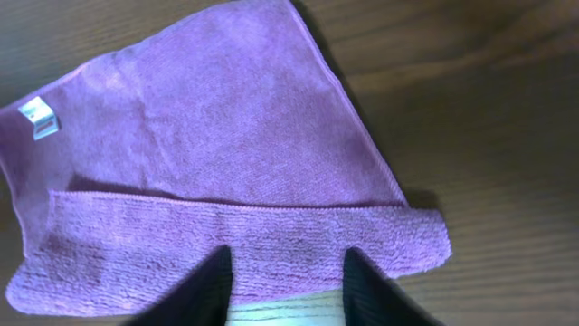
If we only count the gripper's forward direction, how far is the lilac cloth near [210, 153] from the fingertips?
13.5 centimeters
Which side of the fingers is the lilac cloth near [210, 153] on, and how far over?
left by 5.9 centimeters
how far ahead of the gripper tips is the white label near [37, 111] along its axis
18.8 centimeters
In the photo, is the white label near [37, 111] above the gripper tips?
yes
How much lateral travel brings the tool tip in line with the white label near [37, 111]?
left by 23.0 centimeters
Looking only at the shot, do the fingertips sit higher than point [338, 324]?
yes
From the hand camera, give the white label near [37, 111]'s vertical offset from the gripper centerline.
up by 0.2 centimeters
